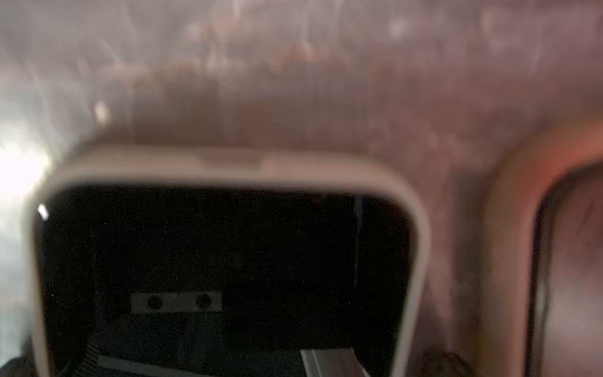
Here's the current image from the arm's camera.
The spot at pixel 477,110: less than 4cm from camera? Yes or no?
no
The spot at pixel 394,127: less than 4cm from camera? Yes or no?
no
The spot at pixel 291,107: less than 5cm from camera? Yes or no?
no
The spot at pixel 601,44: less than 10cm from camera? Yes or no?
yes
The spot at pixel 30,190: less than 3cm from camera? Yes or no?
no
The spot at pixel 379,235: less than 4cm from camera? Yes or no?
no
